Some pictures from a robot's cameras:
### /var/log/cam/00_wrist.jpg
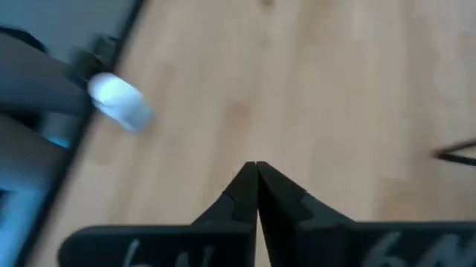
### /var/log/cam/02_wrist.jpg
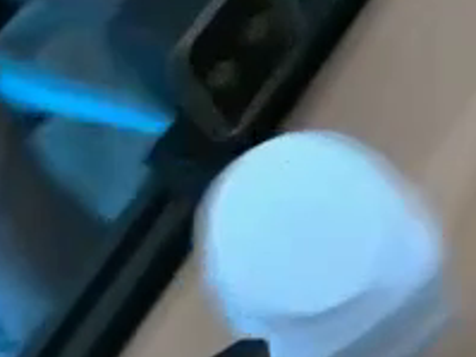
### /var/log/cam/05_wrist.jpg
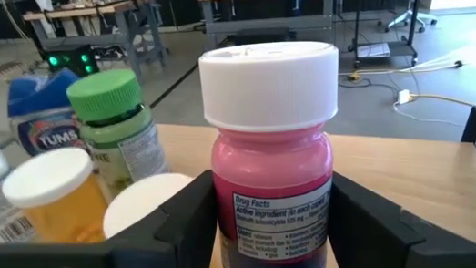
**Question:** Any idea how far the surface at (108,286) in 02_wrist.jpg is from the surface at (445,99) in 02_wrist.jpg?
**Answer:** 12.6 cm

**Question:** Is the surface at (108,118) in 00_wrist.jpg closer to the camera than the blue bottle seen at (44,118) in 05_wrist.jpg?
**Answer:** nope

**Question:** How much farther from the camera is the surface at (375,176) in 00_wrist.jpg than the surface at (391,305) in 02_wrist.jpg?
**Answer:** 17.3 cm

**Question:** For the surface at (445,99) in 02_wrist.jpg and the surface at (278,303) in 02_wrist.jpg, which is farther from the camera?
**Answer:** the surface at (445,99) in 02_wrist.jpg

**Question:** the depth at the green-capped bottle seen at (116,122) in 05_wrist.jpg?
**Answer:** 18.9 cm

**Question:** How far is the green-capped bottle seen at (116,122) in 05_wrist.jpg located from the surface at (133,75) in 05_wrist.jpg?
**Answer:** 3.4 cm

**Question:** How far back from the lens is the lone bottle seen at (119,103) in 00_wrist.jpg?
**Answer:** 29.7 cm

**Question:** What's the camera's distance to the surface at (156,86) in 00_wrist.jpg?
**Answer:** 39.1 cm

